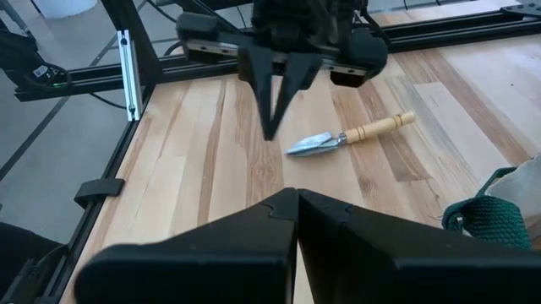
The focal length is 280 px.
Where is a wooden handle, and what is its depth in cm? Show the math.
Pixel: (390, 123)
Edges: (347, 137), (414, 116)
Span in pixels = √((414 - 347)² + (137 - 116)²) = 70 px
True span ≈ 9.6 cm
Depth = focal length · true span / span in pixels = 280 · 9.6 / 70 = 38.4 cm
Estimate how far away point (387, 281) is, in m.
0.043
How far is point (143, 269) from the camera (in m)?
0.036
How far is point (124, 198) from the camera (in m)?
0.349
